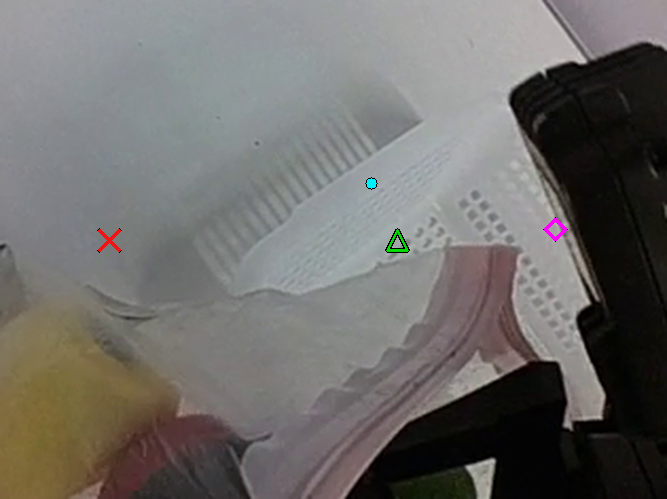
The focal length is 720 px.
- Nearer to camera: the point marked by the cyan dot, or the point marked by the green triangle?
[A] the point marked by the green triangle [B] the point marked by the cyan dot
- B
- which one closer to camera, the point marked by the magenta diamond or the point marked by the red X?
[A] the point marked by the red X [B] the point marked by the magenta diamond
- A
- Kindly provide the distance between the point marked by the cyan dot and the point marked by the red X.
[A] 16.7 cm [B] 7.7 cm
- A
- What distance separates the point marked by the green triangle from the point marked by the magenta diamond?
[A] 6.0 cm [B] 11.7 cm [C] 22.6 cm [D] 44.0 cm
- B
